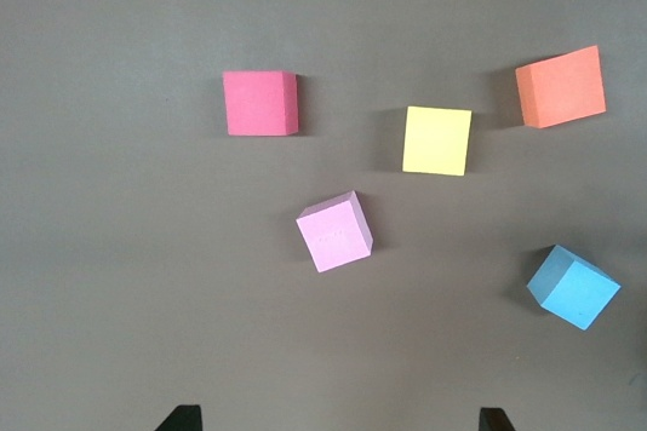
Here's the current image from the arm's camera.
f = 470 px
Query: Reading the picture like a line of English text, which of the light blue block located at column 568, row 287 or the pale pink block located at column 335, row 228 would you reach first?
Result: the pale pink block
Query: Looking at the front of a transparency of this image, is the pink foam cube located at column 262, row 97 on the left or right of the orange block located at column 561, row 88?
Result: left
Query: If this photo were rotated a quarter turn counterclockwise, would the orange block located at column 561, row 88 end up above or below the pale pink block located at column 335, row 228?
Result: above
Query: If a gradient fades the image to black at its top edge, which of the orange block located at column 561, row 88 or the pale pink block located at column 335, row 228 would be dimmed more?
Result: the orange block
Query: After a vertical flip of this frame, where would the light blue block located at column 568, row 287 appear: right or left?
Result: right
